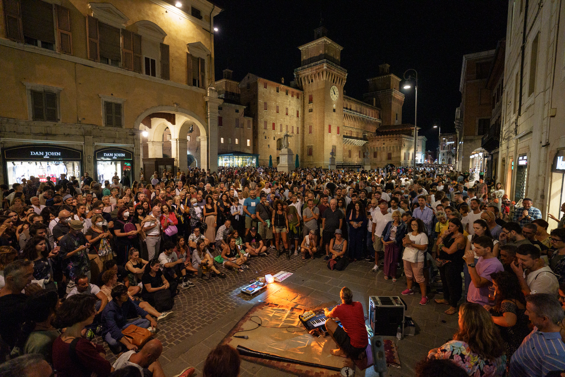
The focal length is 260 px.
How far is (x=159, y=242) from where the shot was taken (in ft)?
22.2

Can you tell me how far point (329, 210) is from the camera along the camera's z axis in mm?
7789

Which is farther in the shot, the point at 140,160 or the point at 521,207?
the point at 140,160

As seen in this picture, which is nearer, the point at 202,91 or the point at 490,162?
the point at 202,91

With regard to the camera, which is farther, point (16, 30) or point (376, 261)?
point (16, 30)

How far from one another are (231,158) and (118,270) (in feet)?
106

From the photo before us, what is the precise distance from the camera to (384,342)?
4.32 m

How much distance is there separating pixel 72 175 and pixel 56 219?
11.0 meters

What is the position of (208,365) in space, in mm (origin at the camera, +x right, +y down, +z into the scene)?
(-610, 1450, 2104)

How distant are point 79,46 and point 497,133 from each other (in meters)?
26.8

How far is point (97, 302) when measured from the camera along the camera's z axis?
4.50 meters

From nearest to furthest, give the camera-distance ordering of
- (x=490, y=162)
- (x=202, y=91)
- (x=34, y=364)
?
(x=34, y=364) → (x=202, y=91) → (x=490, y=162)

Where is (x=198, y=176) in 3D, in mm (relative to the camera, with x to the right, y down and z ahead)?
(-6057, -854, 18453)

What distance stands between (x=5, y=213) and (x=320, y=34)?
168ft

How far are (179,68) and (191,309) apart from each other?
60.9 ft

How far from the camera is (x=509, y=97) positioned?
45.6 ft

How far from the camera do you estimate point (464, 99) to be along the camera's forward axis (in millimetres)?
29812

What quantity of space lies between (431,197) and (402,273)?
3949mm

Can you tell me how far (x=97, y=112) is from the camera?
1489 cm

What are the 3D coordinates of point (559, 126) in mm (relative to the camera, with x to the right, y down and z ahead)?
(7020, -1572, 6508)

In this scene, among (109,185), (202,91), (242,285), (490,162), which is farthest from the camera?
(490,162)

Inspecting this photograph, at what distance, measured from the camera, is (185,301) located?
5.53m

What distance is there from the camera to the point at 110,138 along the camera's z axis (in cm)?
1541
